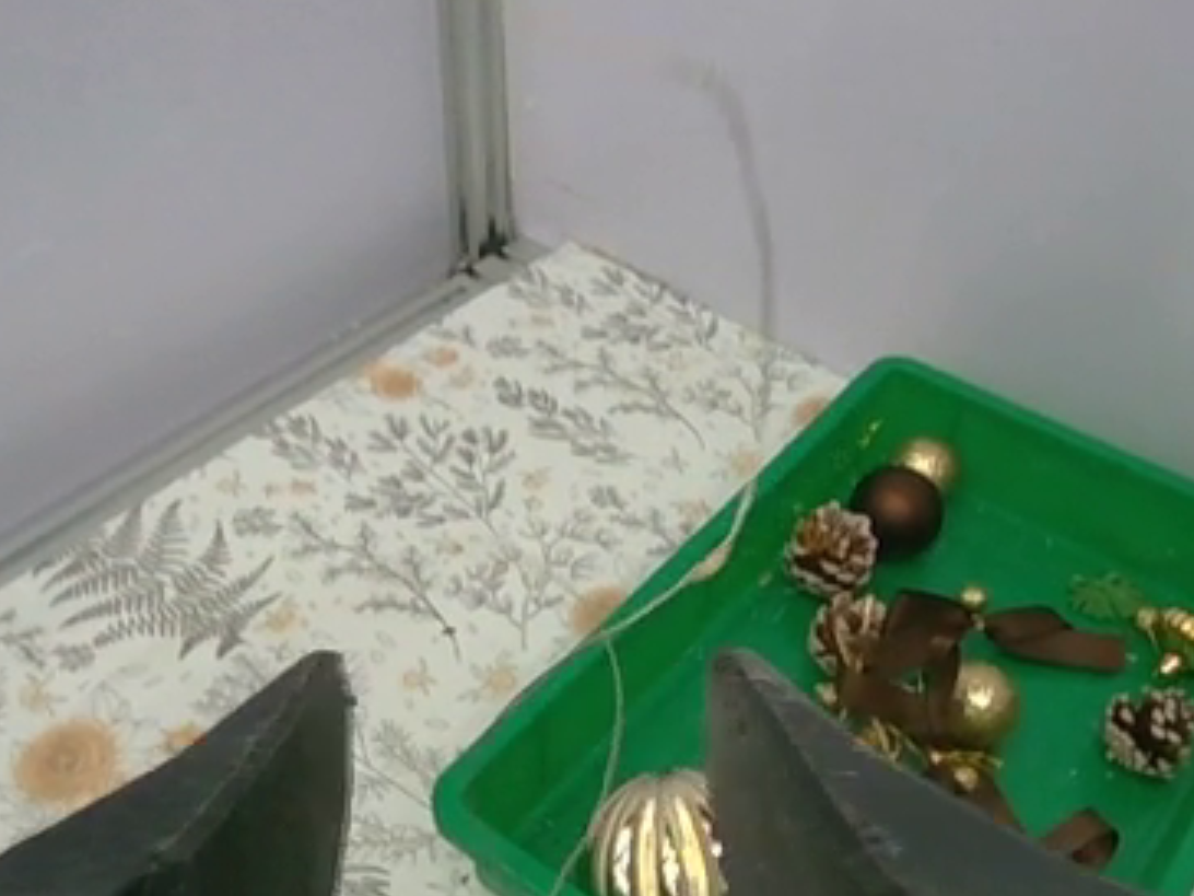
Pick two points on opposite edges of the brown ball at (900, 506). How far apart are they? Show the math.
Actual span ≈ 4.6 cm
Edge pixels: (875, 469), (927, 545)
Span in the image = √((927 - 875)² + (545 - 469)²) = 92 px
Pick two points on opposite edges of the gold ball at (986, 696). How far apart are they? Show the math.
Actual span ≈ 3.7 cm
Edge pixels: (981, 750), (989, 665)
Span in the image = √((989 - 981)² + (750 - 665)²) = 85 px
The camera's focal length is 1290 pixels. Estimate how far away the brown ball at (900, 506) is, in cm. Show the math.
Depth = focal length × actual span / span in the image = 1290 × 4.6 / 92 = 64.5 cm
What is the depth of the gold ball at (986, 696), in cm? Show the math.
Depth = focal length × actual span / span in the image = 1290 × 3.7 / 85 = 56.2 cm
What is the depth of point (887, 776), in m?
0.102
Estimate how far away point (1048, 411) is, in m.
0.686
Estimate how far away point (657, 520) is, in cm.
69.0
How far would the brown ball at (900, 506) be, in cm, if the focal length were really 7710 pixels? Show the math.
Depth = focal length × actual span / span in the image = 7710 × 4.6 / 92 = 385.5 cm
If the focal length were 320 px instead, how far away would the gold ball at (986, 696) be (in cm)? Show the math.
Depth = focal length × actual span / span in the image = 320 × 3.7 / 85 = 13.9 cm
